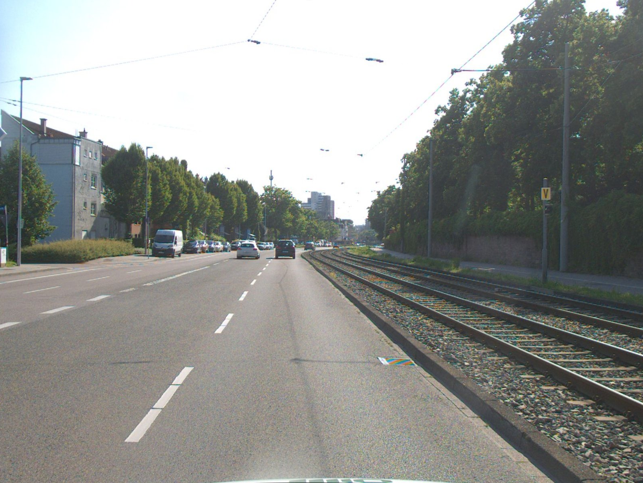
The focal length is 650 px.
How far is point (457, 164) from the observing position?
55.5 meters

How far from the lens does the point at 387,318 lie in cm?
1249

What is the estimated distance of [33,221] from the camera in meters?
49.3

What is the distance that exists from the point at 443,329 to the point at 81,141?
61099 millimetres

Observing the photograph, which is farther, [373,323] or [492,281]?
[492,281]

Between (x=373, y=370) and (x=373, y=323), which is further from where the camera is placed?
(x=373, y=323)

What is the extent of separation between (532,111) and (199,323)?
116 feet

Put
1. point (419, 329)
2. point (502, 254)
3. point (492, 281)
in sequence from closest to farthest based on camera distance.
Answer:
1. point (419, 329)
2. point (492, 281)
3. point (502, 254)

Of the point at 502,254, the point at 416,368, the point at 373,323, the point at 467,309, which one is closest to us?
the point at 416,368

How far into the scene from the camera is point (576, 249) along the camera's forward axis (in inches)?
1226

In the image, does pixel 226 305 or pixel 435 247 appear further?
pixel 435 247

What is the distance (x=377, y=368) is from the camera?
8065mm

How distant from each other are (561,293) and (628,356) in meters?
11.5

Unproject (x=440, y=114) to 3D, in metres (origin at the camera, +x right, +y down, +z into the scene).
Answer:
(12.12, -12.37, 66.51)

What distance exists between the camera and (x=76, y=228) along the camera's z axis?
65.1 m

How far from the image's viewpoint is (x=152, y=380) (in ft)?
23.0

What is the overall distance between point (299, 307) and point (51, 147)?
56.9 metres

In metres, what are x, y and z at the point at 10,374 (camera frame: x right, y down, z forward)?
(-3.51, 1.43, 7.24)

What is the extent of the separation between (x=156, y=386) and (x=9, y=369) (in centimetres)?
214

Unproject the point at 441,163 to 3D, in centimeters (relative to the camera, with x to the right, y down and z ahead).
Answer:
(1157, -719, 6312)

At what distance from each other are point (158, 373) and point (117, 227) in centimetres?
7461

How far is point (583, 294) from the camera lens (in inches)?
752

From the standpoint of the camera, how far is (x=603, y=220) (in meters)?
28.2
